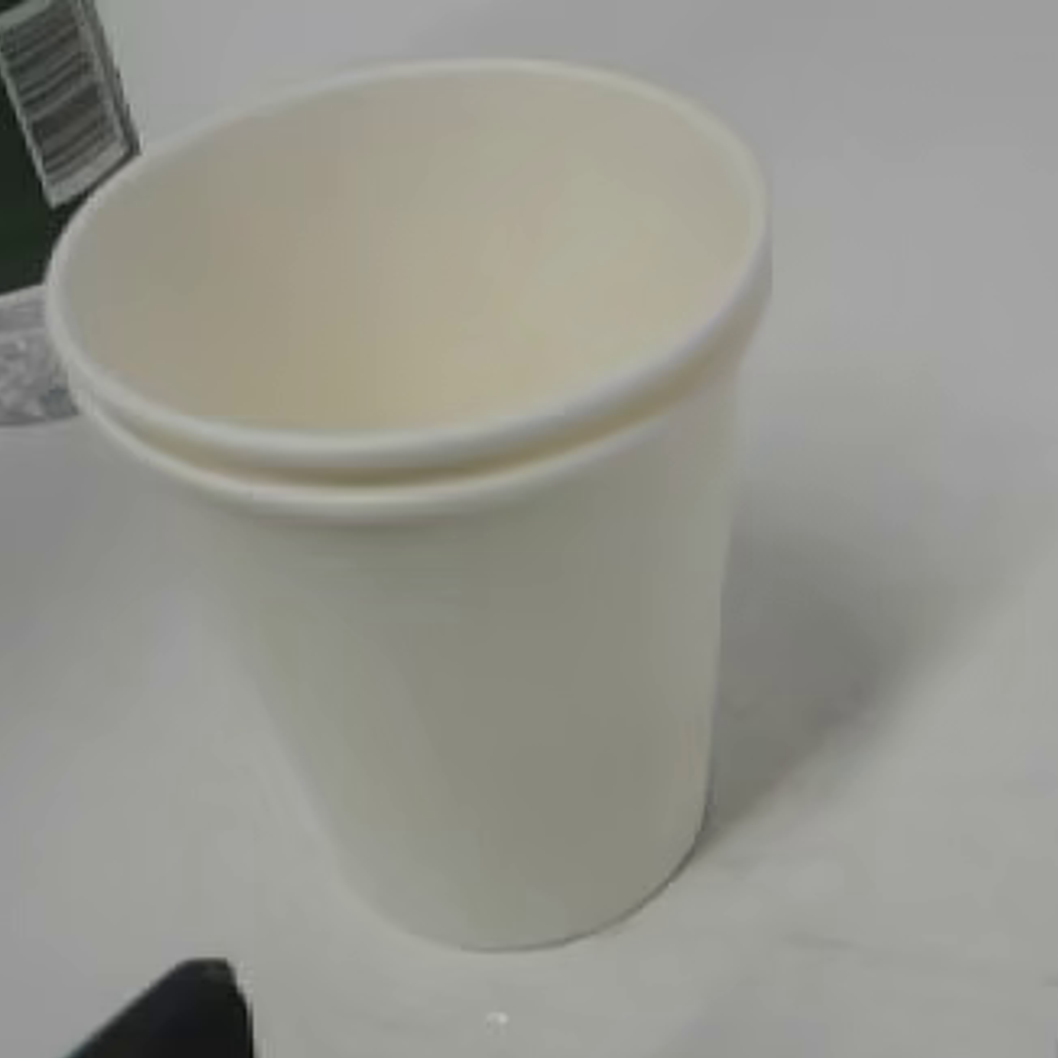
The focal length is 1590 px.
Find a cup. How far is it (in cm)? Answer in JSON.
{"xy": [442, 537], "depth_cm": 14.7}
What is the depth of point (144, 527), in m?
0.27
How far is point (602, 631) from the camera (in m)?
0.17
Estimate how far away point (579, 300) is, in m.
0.20
